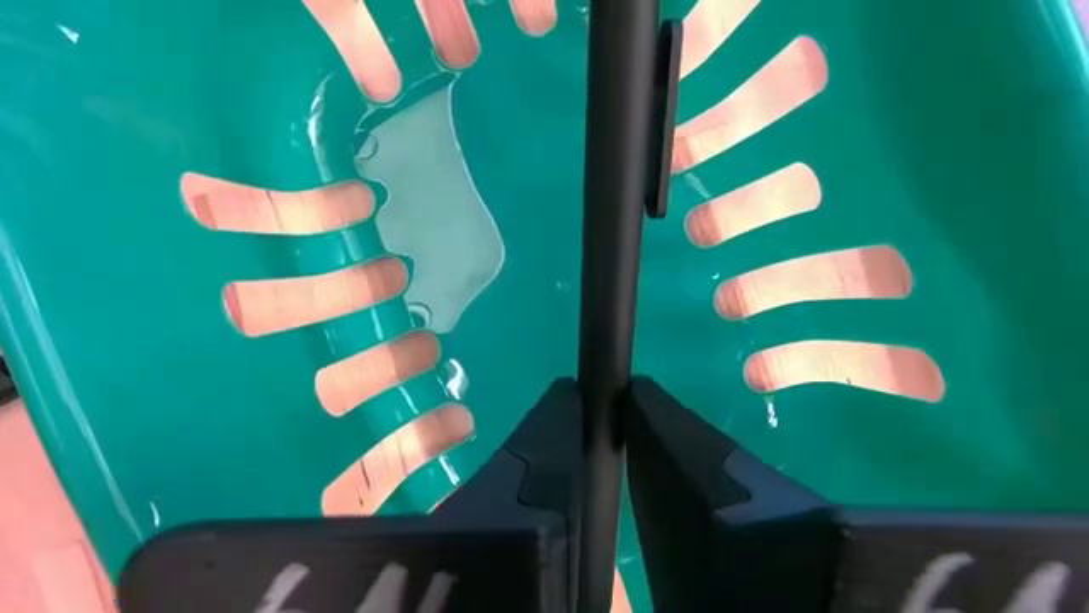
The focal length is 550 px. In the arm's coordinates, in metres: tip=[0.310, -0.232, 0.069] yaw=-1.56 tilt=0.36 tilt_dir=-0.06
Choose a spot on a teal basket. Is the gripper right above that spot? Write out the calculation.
Teal basket: pixel (890, 167)
Going straight down, the gripper lands at: (580, 362)
Offset right in the image ≈ 0.064 m
Offset up in the image ≈ 0.049 m
Image right, in the arm's axes = (cos(yaw), sin(yaw)) = (cos(-1.56), sin(-1.56)) = (0.011, -1.000)
Image up, in the arm's axes = (-sin(yaw), cos(yaw)) = (1.000, 0.011)
Move = offset right × image right + offset up × image up = 0.064 × (0.011, -1.000) + 0.049 × (1.000, 0.011) = (0.050, -0.063) m
Target = tip + move = (0.310, -0.232) + (0.050, -0.063) = (0.360, -0.295) m
Distance to move = √(0.050² + (-0.063)²) = 0.080 m
Lined up (within 0.02 m)? 0.080 ≥ 0.02, so no
